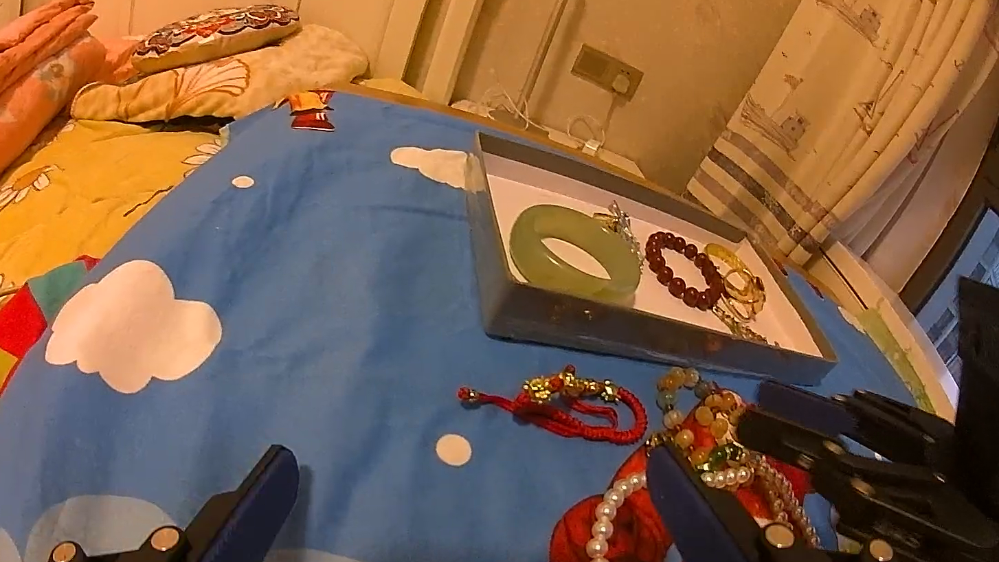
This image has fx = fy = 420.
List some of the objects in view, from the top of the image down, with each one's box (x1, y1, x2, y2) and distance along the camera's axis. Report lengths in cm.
1. patterned pillow: [131, 4, 300, 74], 52.3 cm
2. gray jewelry box: [466, 133, 836, 385], 17.6 cm
3. green jade bangle: [510, 205, 641, 304], 21.0 cm
4. dark red bead bracelet: [646, 232, 723, 310], 29.4 cm
5. red braided bracelet: [458, 365, 648, 445], 17.1 cm

